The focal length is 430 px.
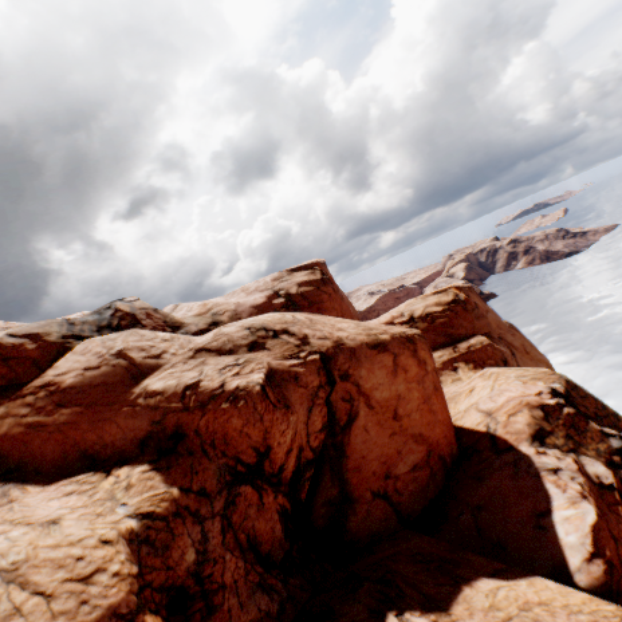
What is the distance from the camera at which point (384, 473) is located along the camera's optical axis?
2271 cm

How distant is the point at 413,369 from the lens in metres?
25.3

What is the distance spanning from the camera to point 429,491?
23968 millimetres

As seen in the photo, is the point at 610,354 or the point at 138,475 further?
the point at 610,354

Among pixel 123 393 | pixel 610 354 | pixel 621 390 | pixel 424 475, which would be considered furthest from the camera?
pixel 610 354

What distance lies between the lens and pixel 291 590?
16.5 m

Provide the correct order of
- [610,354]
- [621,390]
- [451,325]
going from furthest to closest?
[610,354] → [621,390] → [451,325]

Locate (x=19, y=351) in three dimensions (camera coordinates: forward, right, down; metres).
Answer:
(21.24, -14.82, 2.06)

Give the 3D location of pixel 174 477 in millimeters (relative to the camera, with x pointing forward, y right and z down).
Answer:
(16966, -5315, 6397)

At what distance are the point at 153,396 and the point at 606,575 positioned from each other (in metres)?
18.8

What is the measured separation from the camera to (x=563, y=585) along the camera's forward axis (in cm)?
1761

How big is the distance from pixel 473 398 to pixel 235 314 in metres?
16.5

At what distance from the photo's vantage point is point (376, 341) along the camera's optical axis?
2486cm

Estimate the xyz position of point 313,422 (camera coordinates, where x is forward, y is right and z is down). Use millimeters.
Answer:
(20399, 17, 5110)

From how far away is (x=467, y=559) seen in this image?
17.7 meters

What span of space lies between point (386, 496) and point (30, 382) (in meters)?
18.3

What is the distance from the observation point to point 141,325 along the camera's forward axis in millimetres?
24763

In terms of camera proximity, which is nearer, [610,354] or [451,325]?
[451,325]

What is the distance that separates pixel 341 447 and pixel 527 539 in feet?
28.1

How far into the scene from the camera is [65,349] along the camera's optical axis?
72.5ft

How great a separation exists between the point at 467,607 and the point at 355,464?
800 cm

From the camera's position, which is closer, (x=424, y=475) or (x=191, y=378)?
(x=191, y=378)

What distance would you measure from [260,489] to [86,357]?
11.0m
